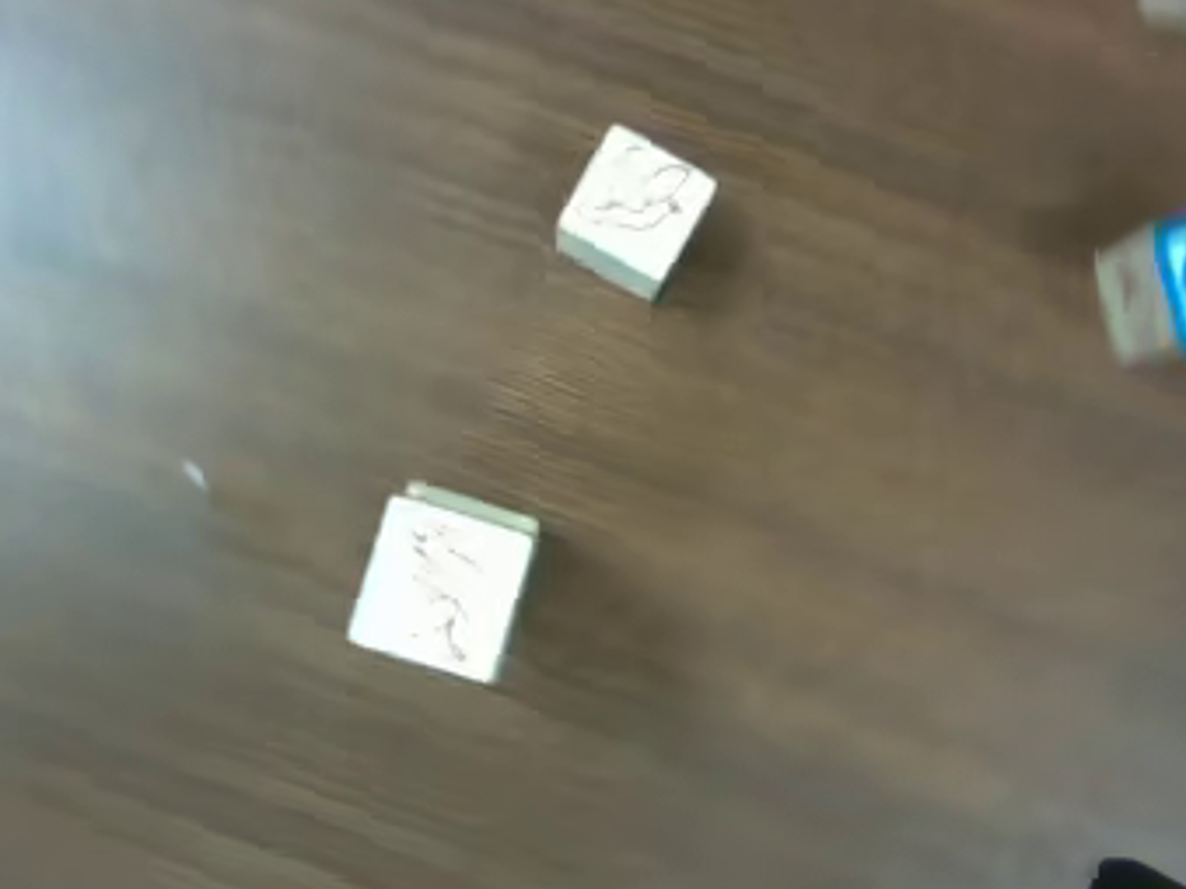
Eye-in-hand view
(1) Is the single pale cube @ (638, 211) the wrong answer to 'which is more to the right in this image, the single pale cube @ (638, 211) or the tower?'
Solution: no
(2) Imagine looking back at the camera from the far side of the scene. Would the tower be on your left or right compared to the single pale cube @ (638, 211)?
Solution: right
